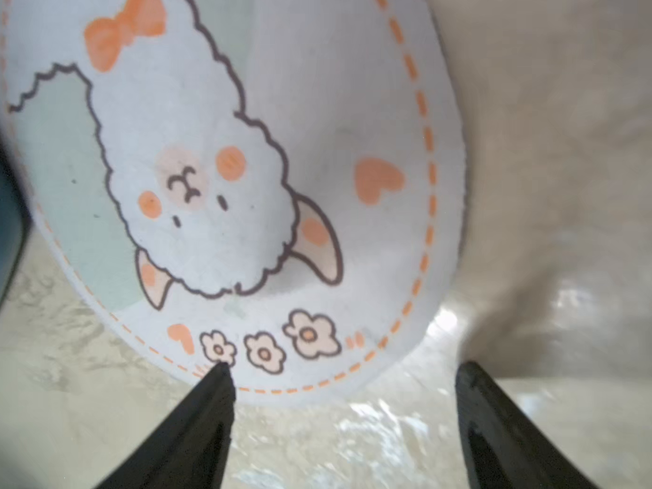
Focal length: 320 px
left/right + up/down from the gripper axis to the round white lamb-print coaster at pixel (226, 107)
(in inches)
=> left by 1.4 inches, up by 2.8 inches
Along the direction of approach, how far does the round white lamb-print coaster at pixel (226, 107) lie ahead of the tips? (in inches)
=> 1.3 inches
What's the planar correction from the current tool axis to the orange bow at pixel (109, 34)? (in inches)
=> left by 2.9 inches, up by 3.5 inches
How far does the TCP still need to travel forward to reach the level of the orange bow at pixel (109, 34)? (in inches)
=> 1.8 inches
